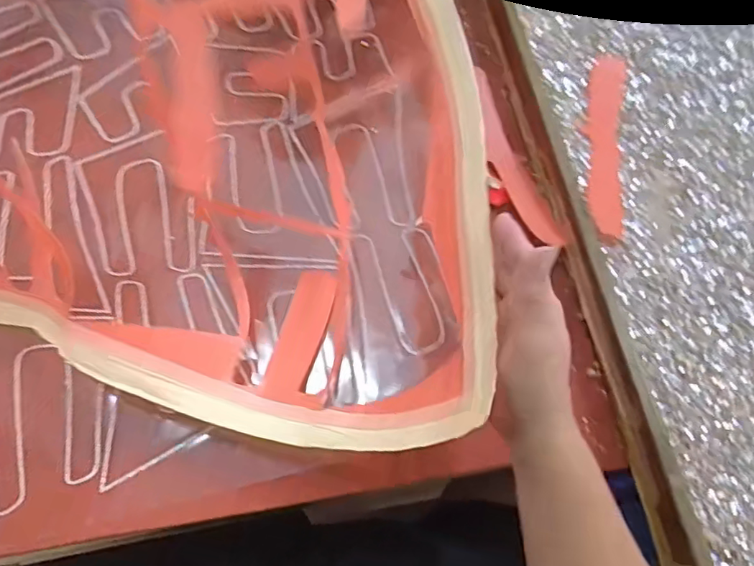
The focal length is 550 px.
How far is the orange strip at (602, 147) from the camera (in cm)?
53.5
